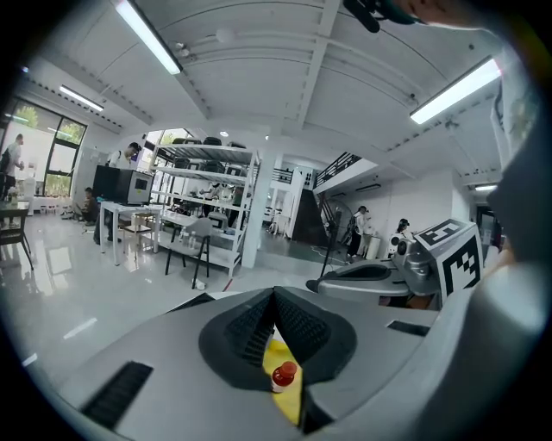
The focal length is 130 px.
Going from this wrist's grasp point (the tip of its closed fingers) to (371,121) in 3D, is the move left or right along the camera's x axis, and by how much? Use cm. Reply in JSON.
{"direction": "right", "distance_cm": 158.1}

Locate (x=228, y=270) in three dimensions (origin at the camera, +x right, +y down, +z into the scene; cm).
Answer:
(-79.5, 84.4, 199.0)

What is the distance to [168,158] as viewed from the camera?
485.8cm

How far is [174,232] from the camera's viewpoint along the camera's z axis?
1.430 metres

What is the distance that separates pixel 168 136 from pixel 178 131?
2.231ft

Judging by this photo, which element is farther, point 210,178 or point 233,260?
point 210,178

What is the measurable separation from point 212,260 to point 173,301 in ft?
2.836

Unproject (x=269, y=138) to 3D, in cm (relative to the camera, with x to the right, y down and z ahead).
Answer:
(-12.8, -149.9, 215.8)

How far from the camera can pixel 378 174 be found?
3278 millimetres

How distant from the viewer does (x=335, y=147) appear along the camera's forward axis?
89.53 inches

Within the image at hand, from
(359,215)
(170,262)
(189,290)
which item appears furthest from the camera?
(359,215)

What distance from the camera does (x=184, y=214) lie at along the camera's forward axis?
274.3 cm

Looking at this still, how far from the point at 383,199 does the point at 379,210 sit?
400mm

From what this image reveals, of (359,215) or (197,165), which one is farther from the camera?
(359,215)

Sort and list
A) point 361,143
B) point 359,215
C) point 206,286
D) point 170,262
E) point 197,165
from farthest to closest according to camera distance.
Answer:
point 359,215 → point 361,143 → point 197,165 → point 170,262 → point 206,286

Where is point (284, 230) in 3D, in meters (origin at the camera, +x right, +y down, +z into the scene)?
(0.274, 0.382, 4.626)

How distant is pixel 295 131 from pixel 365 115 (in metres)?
1.278

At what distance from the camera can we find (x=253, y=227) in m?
2.242

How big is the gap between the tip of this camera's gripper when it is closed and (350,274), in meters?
0.119

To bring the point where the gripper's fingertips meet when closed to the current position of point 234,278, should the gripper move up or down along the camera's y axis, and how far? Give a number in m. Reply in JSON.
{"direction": "down", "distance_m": 0.836}

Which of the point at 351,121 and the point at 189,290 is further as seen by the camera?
the point at 351,121

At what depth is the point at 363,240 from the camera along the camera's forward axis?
389.0 centimetres

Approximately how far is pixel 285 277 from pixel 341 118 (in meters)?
3.003

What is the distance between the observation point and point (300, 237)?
4347 mm

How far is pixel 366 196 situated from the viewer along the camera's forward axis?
4.344 metres

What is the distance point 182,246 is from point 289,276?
5.963ft

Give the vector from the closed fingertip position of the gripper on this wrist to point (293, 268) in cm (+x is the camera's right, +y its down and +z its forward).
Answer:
(33.8, 93.0, 241.5)
